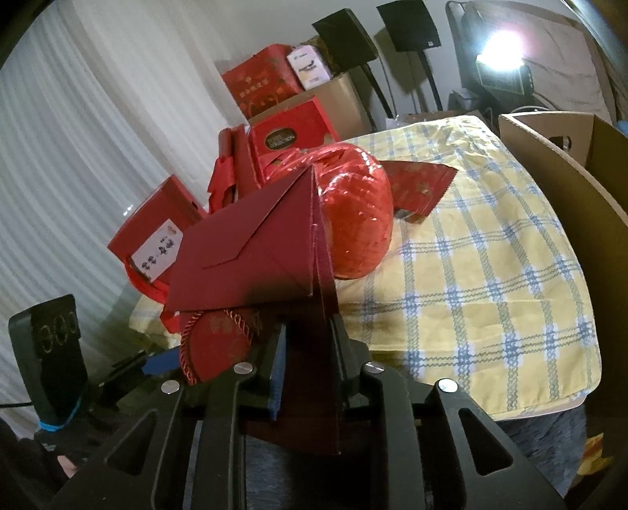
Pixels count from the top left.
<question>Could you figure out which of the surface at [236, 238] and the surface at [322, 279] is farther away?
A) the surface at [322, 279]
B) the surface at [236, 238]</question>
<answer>B</answer>
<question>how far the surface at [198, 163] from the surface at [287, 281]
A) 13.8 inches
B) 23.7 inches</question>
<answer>B</answer>
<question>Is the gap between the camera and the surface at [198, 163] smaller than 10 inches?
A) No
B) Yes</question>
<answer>A</answer>
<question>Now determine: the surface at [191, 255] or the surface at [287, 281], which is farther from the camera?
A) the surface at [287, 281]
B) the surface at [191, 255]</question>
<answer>B</answer>
